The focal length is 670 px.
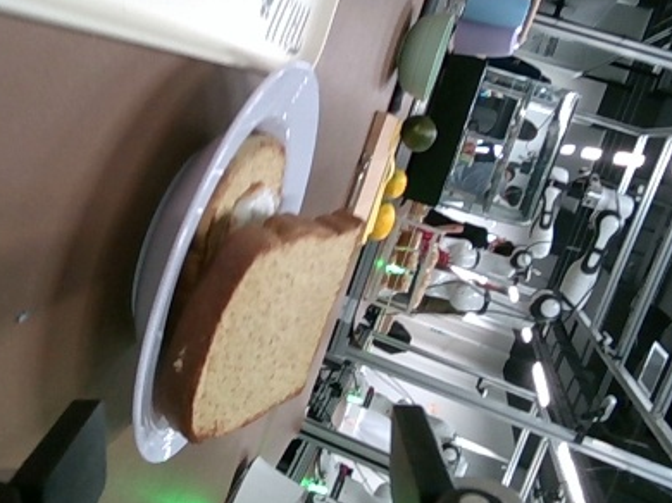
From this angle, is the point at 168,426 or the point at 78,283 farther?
the point at 168,426

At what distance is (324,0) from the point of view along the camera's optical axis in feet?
1.445

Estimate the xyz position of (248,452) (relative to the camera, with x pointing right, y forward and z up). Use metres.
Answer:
(-0.115, 0.888, -0.262)

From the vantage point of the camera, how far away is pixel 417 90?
3.261 ft

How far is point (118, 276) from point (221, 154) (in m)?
0.076

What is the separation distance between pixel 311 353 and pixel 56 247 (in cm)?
20.4

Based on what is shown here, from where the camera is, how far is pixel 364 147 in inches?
37.69

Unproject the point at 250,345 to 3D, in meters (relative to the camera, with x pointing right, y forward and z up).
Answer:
(-0.041, 0.317, -0.044)

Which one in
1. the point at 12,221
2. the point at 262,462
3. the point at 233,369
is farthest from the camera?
the point at 262,462

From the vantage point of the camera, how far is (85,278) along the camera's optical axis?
0.844 feet

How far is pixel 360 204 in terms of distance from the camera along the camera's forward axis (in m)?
1.028

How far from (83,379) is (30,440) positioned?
3.6 cm

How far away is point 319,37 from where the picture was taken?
0.447 metres

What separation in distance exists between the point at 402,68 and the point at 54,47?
0.836 metres

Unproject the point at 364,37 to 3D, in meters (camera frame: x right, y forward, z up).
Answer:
(0.028, 0.659, 0.215)

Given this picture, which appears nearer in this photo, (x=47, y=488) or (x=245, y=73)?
(x=47, y=488)

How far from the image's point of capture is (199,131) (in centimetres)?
31.8

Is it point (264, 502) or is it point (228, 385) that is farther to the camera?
point (264, 502)

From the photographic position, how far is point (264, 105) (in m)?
0.302

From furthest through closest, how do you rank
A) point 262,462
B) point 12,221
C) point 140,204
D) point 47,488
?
point 262,462 > point 140,204 > point 12,221 > point 47,488

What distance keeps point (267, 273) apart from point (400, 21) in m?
0.656

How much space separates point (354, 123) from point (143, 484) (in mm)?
486

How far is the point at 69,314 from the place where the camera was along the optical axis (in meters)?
0.257
